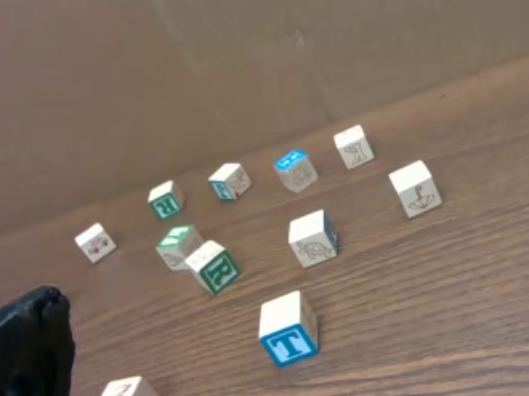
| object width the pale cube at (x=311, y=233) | 35 millimetres |
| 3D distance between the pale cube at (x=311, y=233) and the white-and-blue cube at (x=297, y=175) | 128 millimetres |
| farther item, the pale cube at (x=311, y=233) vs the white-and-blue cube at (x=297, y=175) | the white-and-blue cube |
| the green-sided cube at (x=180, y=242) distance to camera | 486 millimetres |
